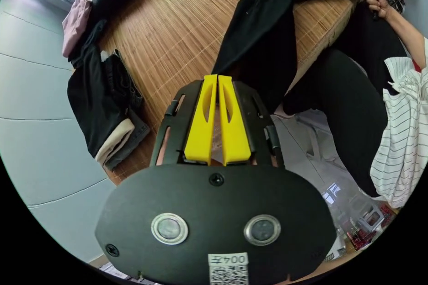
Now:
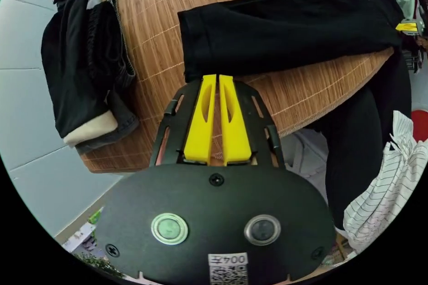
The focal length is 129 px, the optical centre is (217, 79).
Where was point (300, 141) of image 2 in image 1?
[310, 126]
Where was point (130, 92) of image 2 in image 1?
[141, 109]
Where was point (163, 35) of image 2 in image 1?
[154, 67]
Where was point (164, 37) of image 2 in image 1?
[155, 68]
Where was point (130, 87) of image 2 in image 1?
[141, 106]
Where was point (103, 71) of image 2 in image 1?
[121, 94]
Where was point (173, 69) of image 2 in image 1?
[164, 86]
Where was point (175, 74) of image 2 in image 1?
[166, 89]
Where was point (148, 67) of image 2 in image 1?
[149, 89]
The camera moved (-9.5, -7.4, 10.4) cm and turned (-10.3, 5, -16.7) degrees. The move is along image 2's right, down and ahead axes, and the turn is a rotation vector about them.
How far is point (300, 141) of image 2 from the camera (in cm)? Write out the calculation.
In image 1: (310, 126)
Lens distortion: too large to triangulate
Estimated depth ~ 67.9 cm
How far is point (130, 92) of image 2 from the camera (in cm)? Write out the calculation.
In image 1: (141, 109)
Lens distortion: too large to triangulate
Estimated depth ~ 24.6 cm
